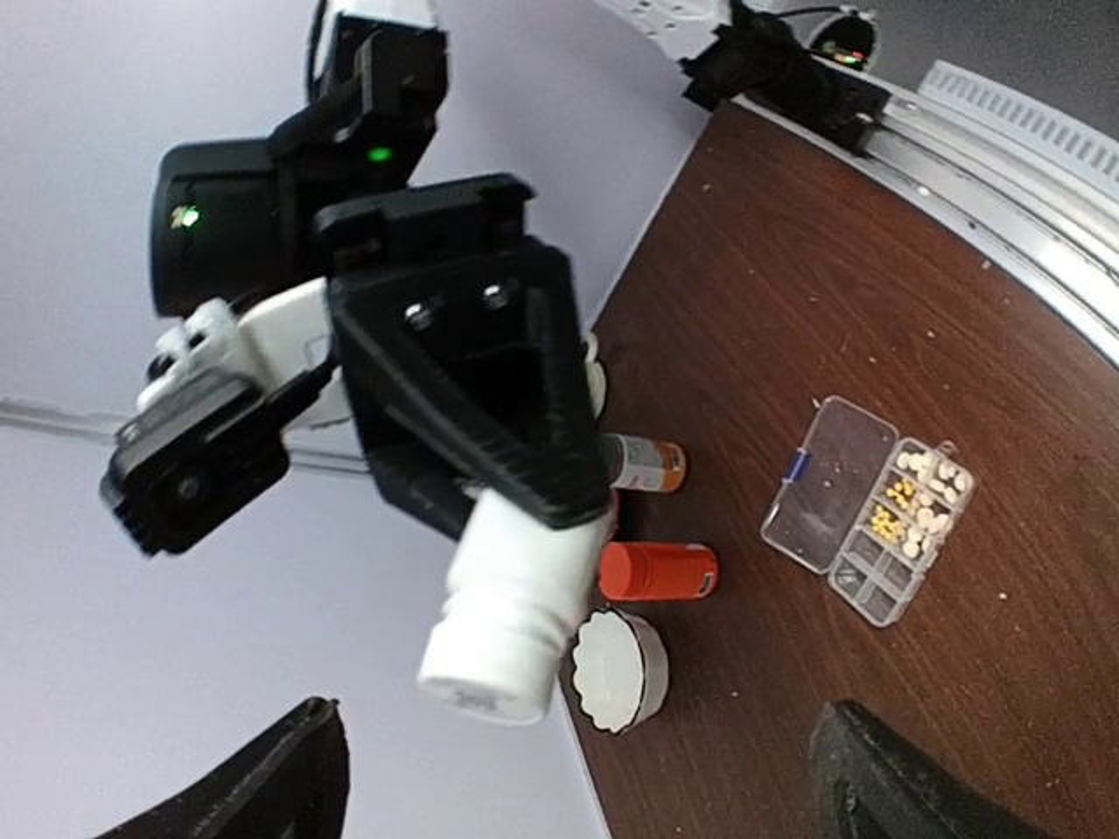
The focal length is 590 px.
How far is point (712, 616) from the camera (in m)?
0.540
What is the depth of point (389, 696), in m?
0.675
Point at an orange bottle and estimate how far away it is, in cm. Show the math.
Location: (639, 568)
Opposite edges: (659, 544), (659, 600)
Apparent size = 600 - 544 = 56 px
Physical size: about 5.1 cm
Depth = focal length * physical size / apparent size = 590 * 5.1 / 56 = 53.7 cm
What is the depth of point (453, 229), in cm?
15.2
